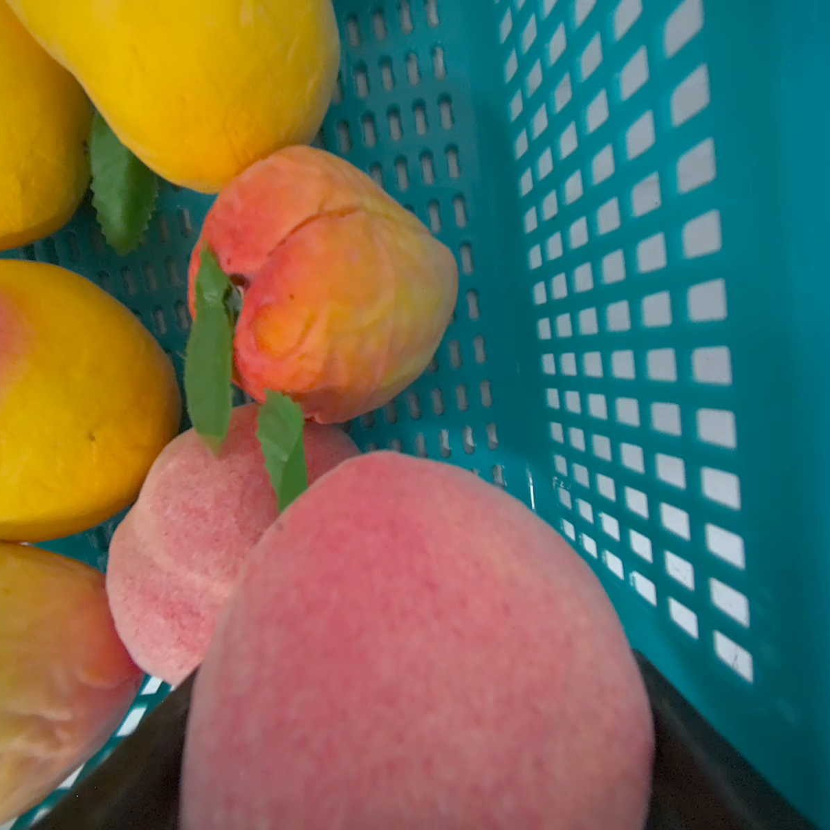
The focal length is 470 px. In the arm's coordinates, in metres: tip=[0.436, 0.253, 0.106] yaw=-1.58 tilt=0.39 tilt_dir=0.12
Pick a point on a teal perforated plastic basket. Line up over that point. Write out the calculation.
Teal perforated plastic basket: pixel (606, 93)
Going straight down, the gripper lands at: (437, 543)
Error right in the picture ≈ 0.040 m
Error up in the picture ≈ 0.118 m
Picture right, in the arm's axes = (cos(yaw), sin(yaw)) = (cos(-1.58), sin(-1.58)) = (-0.009, -1.000)
Picture up, in the arm's axes = (-sin(yaw), cos(yaw)) = (1.000, -0.009)
Move = error right × picture right + error up × picture up = 0.040 × (-0.009, -1.000) + 0.118 × (1.000, -0.009) = (0.118, -0.041) m
Goal = tip + move = (0.436, 0.253) + (0.118, -0.041) = (0.554, 0.212) m
Length of the move = √(0.118² + (-0.041)²) = 0.125 m
Lined up before the move (within 0.02 m)? 0.125 ≥ 0.02, so no
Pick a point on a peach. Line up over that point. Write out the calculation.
Peach: pixel (417, 687)
Going straight down, the gripper lands at: (437, 543)
Error right in the picture ≈ 0.001 m
Error up in the picture ≈ 0.020 m, after correcting for the viewing angle (in raw pixels, the point is below the landing spot)
Picture right, in the arm's axes = (cos(yaw), sin(yaw)) = (cos(-1.58), sin(-1.58)) = (-0.009, -1.000)
Picture up, in the arm's axes = (-sin(yaw), cos(yaw)) = (1.000, -0.009)
Move = error right × picture right + error up × picture up = 0.001 × (-0.009, -1.000) + 0.020 × (1.000, -0.009) = (0.020, -0.001) m
Goal = tip + move = (0.436, 0.253) + (0.020, -0.001) = (0.456, 0.252) m
Length of the move = √(0.020² + (-0.001)²) = 0.02002 m
Lined up before the move (within 0.02 m)? 0.02002 ≥ 0.02, so no
